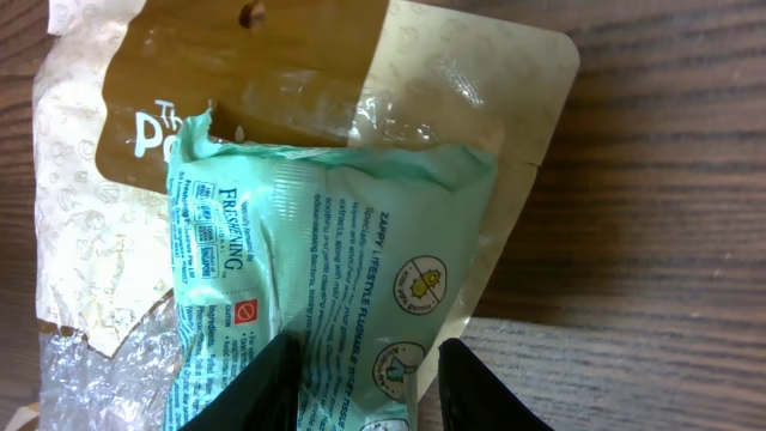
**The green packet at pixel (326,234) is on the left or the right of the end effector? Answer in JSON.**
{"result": "left"}

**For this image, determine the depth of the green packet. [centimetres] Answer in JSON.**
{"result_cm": 7.8}

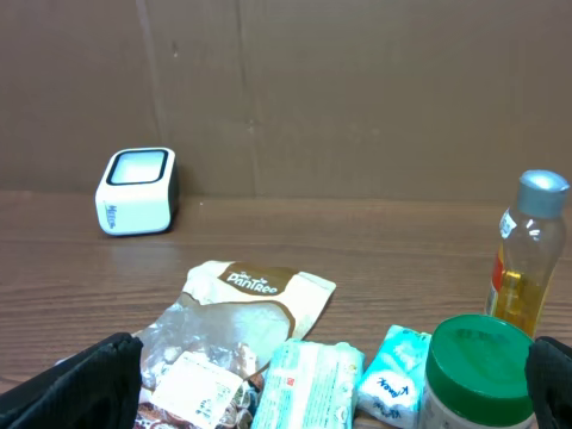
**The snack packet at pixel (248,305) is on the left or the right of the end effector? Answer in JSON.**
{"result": "left"}

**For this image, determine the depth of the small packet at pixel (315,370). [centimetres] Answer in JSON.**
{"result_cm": 28.1}

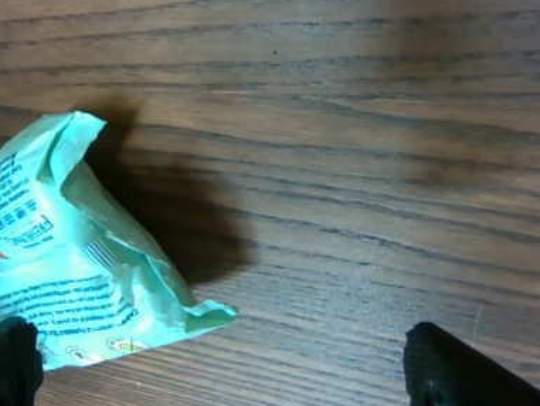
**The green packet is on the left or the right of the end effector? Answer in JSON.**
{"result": "left"}

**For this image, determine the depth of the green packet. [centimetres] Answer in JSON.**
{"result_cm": 12.7}

